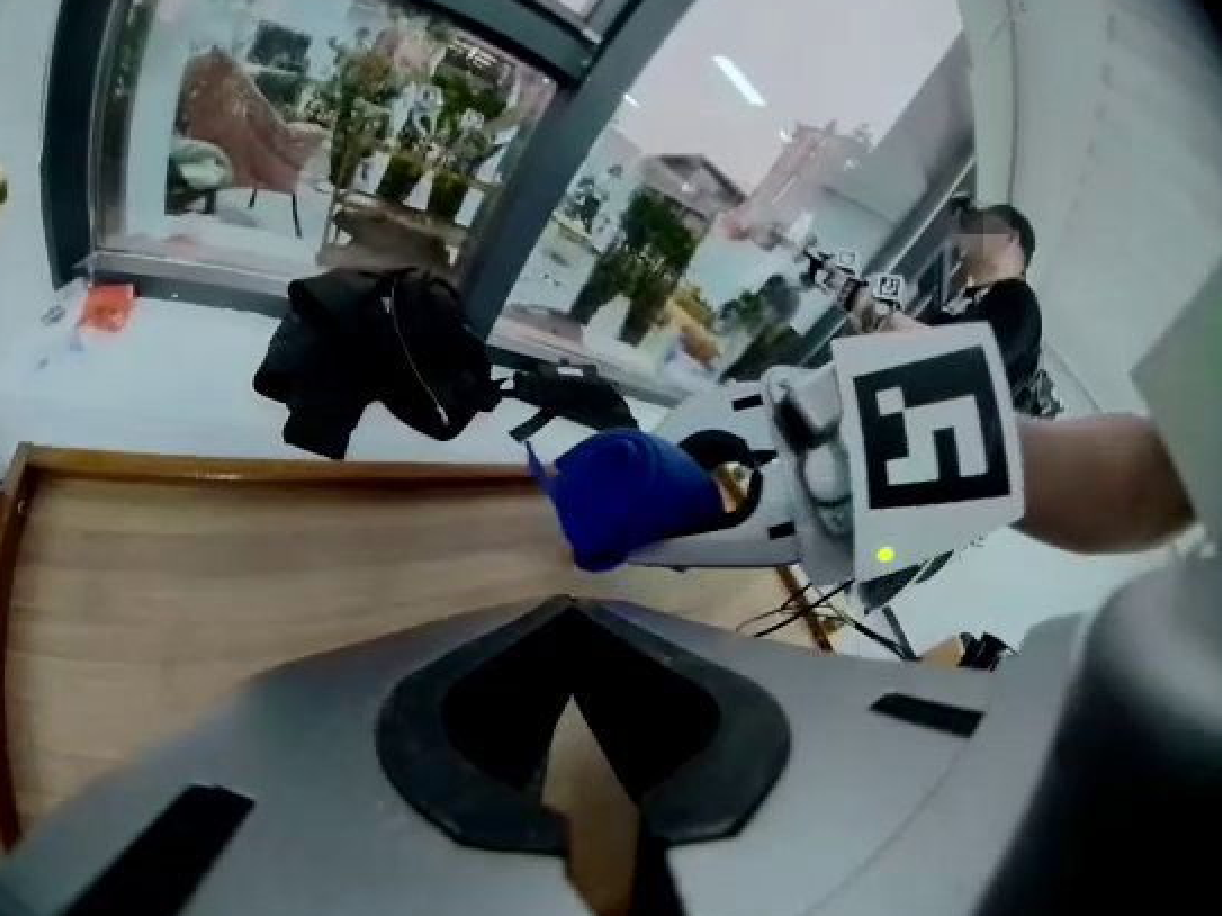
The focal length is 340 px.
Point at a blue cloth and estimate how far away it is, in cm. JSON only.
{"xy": [624, 491], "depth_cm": 14.1}
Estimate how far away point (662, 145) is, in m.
0.609
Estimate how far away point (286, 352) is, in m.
0.458
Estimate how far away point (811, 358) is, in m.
1.455
